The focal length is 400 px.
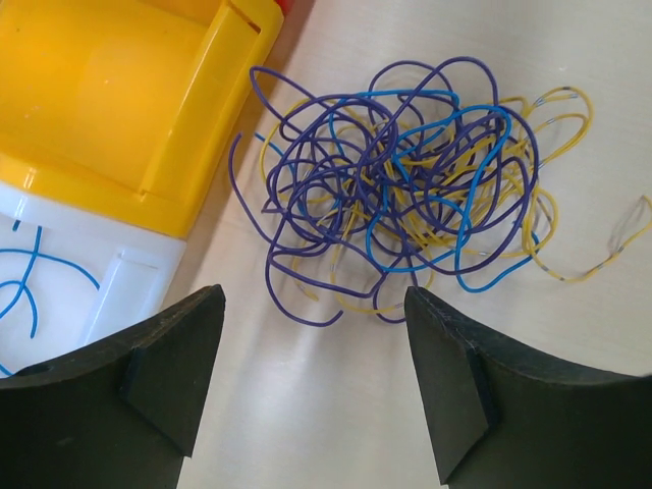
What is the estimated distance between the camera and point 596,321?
0.667ft

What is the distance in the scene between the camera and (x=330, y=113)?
198mm

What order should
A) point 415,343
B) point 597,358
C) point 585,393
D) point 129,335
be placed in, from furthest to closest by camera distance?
point 597,358 → point 415,343 → point 129,335 → point 585,393

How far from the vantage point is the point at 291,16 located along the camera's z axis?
0.716 feet

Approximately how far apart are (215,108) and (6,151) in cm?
8.1

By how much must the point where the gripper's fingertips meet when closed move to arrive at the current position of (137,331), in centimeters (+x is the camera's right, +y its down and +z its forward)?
(-4.2, 0.4, -5.0)

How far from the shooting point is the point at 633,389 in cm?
4.2

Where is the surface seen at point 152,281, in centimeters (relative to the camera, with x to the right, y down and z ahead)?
(-8.3, 1.5, 18.6)

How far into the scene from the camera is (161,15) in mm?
221

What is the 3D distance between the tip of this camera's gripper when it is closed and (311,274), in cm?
6.6

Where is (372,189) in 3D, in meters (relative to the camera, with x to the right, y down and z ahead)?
(0.021, -0.030, 0.197)

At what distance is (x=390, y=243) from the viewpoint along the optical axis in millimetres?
211

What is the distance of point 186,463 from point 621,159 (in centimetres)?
28.3

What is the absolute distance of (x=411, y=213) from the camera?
0.20 m

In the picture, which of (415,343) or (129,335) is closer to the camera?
(129,335)

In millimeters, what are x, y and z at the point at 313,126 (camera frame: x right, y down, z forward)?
(-8, -61, 197)

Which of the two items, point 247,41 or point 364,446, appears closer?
point 247,41

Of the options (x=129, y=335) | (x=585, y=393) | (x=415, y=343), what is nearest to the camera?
(x=585, y=393)

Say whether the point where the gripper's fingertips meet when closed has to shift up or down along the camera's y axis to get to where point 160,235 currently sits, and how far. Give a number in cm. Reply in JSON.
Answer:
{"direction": "up", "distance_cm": 2.3}

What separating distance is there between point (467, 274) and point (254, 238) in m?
0.12

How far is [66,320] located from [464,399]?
223mm

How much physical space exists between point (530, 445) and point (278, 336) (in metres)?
0.17

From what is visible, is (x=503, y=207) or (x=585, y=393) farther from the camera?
(x=503, y=207)

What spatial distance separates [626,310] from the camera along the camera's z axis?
20.2 centimetres

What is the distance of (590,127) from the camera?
205 mm

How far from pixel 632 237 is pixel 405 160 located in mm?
124

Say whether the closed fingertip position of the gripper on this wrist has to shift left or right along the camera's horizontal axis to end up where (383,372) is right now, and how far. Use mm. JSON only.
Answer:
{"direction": "right", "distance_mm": 35}
